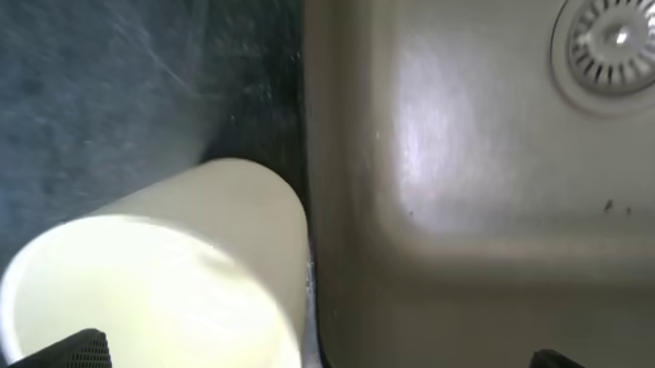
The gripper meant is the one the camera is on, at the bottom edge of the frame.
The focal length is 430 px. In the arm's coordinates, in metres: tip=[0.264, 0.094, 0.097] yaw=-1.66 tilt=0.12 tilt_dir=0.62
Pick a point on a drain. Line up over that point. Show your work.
Drain: at (621, 32)
Spot straight below the gripper: (347, 131)
Error right in the image ≈ 0.189 m
Error up in the image ≈ 0.073 m
Image right, in the arm's axes = (cos(yaw), sin(yaw)) = (cos(-1.66), sin(-1.66)) = (-0.089, -0.996)
Image up, in the arm's axes = (-sin(yaw), cos(yaw)) = (0.996, -0.089)
Move = error right * image right + error up * image up = 0.189 * (-0.089, -0.996) + 0.073 * (0.996, -0.089) = (0.056, -0.195) m
New position = tip + move = (0.264, 0.094) + (0.056, -0.195) = (0.320, -0.101) m
Length of the move = sqrt(0.056^2 + (-0.195)^2) = 0.203 m
Already lined up (within 0.02 m)? 0.203 >= 0.02, so no
